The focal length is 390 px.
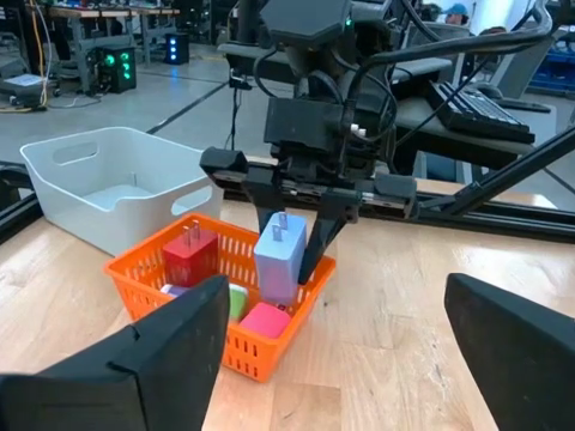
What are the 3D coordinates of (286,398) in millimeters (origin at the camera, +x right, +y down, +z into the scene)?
(0, 129, 272)

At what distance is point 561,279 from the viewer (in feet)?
1.42

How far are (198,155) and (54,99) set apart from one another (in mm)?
4291

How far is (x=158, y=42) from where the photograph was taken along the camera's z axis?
5.60 m

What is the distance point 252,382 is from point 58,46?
16.048ft

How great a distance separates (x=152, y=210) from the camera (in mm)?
363

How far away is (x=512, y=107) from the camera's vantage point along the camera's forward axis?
978mm

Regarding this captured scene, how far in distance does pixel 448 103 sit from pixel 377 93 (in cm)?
35.7

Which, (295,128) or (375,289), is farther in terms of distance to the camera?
(375,289)

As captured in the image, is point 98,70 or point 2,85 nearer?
point 2,85

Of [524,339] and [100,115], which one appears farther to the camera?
[100,115]

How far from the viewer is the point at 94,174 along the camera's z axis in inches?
20.11

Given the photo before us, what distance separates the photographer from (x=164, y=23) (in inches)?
220.63

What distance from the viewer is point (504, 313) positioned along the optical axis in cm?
7.8

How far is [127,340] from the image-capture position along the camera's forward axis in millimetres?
69

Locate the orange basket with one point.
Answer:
[143, 274]

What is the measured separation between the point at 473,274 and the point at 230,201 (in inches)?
12.48

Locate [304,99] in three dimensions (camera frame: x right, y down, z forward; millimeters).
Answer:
(13, -82, 276)
